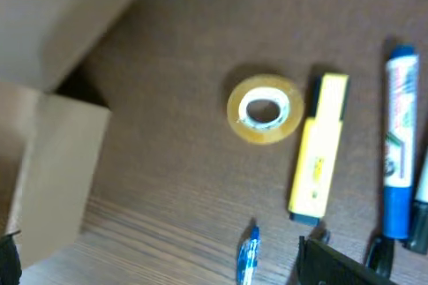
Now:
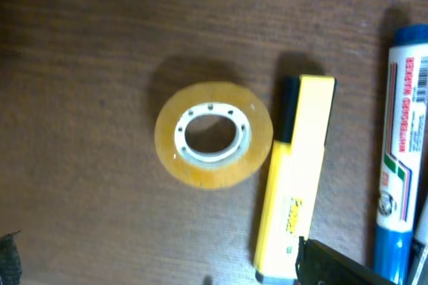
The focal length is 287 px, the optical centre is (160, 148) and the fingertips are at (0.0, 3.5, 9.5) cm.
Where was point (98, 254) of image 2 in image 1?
[178, 193]
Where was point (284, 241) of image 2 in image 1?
[311, 187]
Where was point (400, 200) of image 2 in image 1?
[399, 163]
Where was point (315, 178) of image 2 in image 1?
[335, 144]
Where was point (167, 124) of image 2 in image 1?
[234, 102]
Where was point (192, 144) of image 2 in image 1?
[251, 116]
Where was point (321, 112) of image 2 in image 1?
[336, 97]
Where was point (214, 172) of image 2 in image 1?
[263, 134]
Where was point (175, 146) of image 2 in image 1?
[239, 115]
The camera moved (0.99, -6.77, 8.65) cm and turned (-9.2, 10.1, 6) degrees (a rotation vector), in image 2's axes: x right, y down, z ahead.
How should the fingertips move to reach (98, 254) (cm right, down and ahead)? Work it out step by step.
Same point in image 1: (178, 193)
Lens distortion: small
Corrected for the turn = (178, 193) rotated by (9.2, -10.1, -6) degrees = (129, 147)
Shift in y = 147 - 254 = -107 px
Pixels from centre = 147 - 148 = -1 px
Depth = (focal length * move down - pixels from centre * move ahead) / shift = (287 * (-6.77) - (-1) * 8.65) / (-107) = (-1942.99 - (-8.65)) / (-107) = -1934.34 / (-107) = 18.1 cm
Right of the camera = (x - centre x) * depth / focal length = (98 - 160) * 18.1 / 287 = -3.9 cm
Down from the camera = (y - centre y) * depth / focal length = (254 - 148) * 18.1 / 287 = 6.7 cm
Offset = (right, down, depth) - fingertips = (-3.9, 6.7, 18.1) - (0.0, 3.5, 9.5) = (-3.9, 3.2, 8.6) cm
Between the fingers? no
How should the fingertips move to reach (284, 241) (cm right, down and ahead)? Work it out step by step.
Same point in image 1: (311, 187)
Lens distortion: small
Corrected for the turn = (311, 187) rotated by (9.2, -10.1, -6) degrees = (251, 127)
Shift in y = 127 - 241 = -114 px
Pixels from centre = 127 - 148 = -21 px
Depth = (focal length * move down - pixels from centre * move ahead) / shift = (287 * (-6.77) - (-21) * 8.65) / (-114) = (-1942.99 - (-181.65)) / (-114) = -1761.34 / (-114) = 15.5 cm
Right of the camera = (x - centre x) * depth / focal length = (284 - 160) * 15.5 / 287 = 6.7 cm
Down from the camera = (y - centre y) * depth / focal length = (241 - 148) * 15.5 / 287 = 5.0 cm
Offset = (right, down, depth) - fingertips = (6.7, 5.0, 15.5) - (0.0, 3.5, 9.5) = (6.7, 1.5, 6.0) cm
Between the fingers? no
